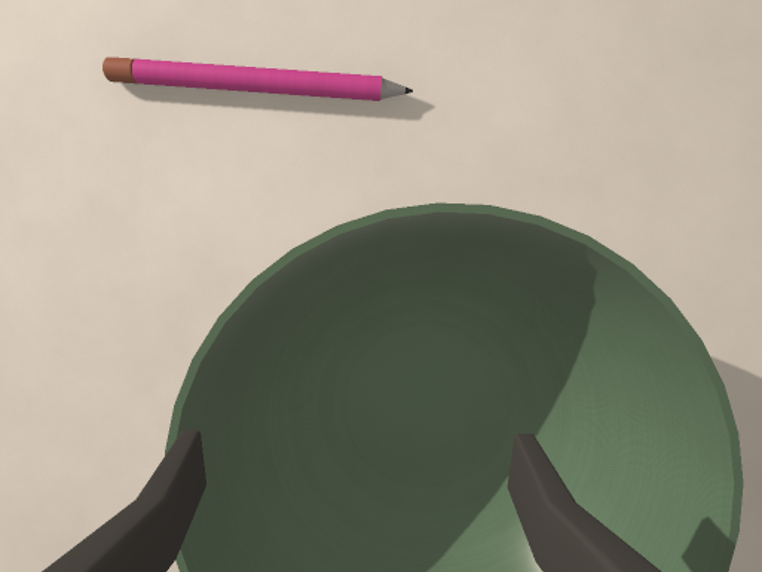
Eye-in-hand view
Input: What horizontal-and-vertical displacement aligns the gripper with the marker in m?
Output: left 0.05 / up 0.10
Input: From the tips of the fingers, how far forward along the approach axis is the bowl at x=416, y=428 in m? Digits only.
Output: 0.08
Input: What is the depth gap between the gripper fingertips and the marker, along the approach direction only in m? Digits only.
Output: 0.12
Input: From the wrist camera, does the bowl show up left or right of the gripper?
Output: right
Input: Point x=425, y=248: nearer than 0.05 m to the end effector's fingertips?
Output: nope
Input: What's the sideways correction so the jaws line up with point x=700, y=17 in m?
Output: right 0.16
